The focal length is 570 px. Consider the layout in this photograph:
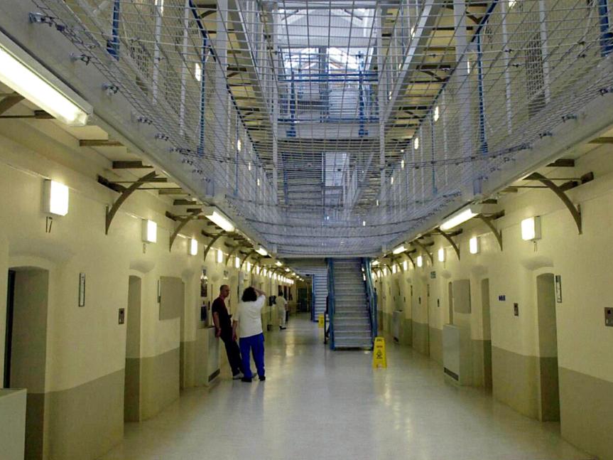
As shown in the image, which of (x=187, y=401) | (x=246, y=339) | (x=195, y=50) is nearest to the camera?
(x=195, y=50)

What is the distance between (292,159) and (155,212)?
1883 mm

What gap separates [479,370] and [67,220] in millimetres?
5750

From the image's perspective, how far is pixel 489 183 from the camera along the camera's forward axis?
4.25 metres

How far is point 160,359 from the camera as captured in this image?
620 centimetres

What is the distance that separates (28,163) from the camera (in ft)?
11.2

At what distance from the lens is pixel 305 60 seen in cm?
364

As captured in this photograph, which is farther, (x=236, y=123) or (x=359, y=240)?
(x=359, y=240)

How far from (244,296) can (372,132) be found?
141 inches

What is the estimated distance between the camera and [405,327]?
13.3m

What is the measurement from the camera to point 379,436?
5126 millimetres

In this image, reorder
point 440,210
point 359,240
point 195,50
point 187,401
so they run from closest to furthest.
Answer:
point 195,50, point 440,210, point 187,401, point 359,240

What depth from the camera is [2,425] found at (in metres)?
2.79

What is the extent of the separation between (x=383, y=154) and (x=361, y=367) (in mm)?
5020

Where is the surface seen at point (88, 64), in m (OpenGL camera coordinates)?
(-0.88, 0.67, -2.30)

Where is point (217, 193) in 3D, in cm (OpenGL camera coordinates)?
(-75, 31, -478)

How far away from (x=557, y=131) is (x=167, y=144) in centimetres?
231

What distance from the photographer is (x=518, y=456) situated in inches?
177

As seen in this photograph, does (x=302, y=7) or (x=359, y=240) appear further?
(x=359, y=240)

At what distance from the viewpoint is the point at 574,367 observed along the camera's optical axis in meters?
4.77

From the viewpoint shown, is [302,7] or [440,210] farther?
[440,210]

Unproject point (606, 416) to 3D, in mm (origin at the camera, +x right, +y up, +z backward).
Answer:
(2236, -1385, -4211)

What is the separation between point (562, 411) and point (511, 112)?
107 inches
